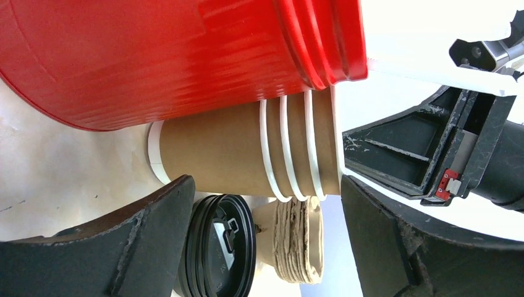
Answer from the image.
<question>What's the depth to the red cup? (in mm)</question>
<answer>102 mm</answer>
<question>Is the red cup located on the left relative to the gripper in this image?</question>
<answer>Yep</answer>
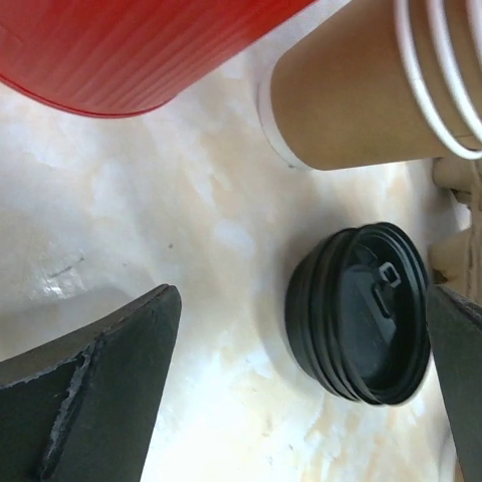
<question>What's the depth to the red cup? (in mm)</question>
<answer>119 mm</answer>
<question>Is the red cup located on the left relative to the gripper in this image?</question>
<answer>Yep</answer>
